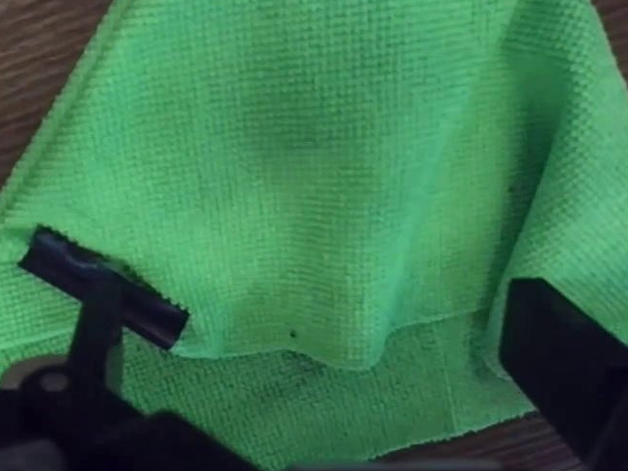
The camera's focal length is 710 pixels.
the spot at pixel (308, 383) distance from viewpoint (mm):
202
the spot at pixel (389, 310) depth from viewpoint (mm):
183
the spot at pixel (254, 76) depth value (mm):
160
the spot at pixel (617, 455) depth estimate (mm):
97
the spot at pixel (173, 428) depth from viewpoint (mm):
93
